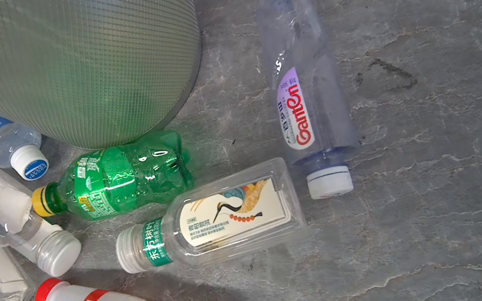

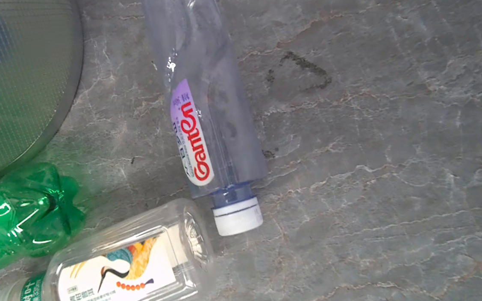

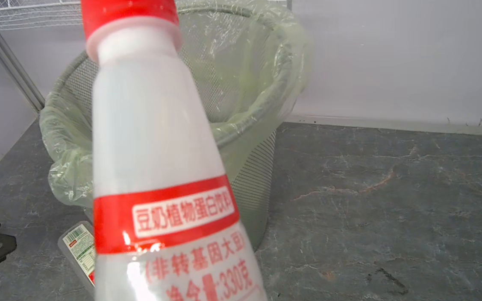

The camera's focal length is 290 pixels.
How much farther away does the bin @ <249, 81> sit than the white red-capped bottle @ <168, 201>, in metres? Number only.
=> 0.322
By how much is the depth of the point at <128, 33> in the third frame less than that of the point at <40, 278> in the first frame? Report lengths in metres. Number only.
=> 0.189
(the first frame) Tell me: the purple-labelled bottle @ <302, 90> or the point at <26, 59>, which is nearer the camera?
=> point at <26, 59>
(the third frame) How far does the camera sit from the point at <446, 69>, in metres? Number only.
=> 0.588
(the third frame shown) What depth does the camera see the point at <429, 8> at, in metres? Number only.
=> 0.531
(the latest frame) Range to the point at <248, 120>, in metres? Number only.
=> 0.245
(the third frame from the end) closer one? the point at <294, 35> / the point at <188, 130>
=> point at <294, 35>
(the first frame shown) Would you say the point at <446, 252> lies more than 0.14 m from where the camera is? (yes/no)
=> Yes.
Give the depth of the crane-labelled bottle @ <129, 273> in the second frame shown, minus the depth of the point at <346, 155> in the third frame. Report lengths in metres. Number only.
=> -0.436
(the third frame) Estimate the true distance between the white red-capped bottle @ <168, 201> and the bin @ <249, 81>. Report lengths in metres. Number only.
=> 0.336
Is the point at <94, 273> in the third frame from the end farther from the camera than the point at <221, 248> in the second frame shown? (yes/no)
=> Yes.
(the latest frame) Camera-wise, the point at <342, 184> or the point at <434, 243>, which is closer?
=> point at <434, 243>
